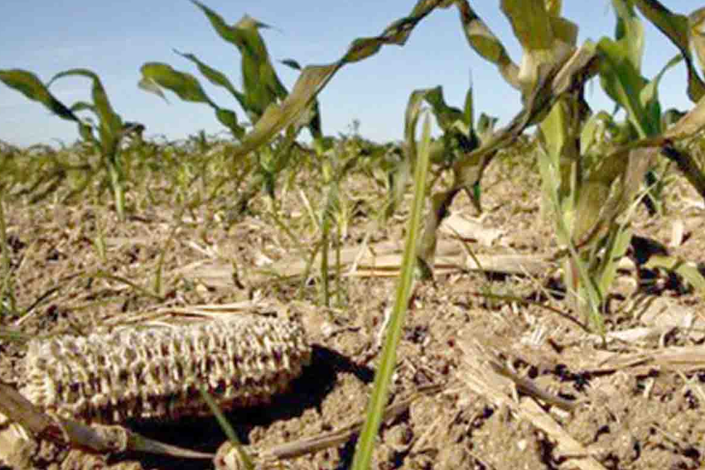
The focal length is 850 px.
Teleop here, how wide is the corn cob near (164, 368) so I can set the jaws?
About 0.047 m.
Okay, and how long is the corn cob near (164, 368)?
Around 0.145 m, longest side.
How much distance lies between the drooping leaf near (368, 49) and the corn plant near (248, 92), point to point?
Around 0.491 m.
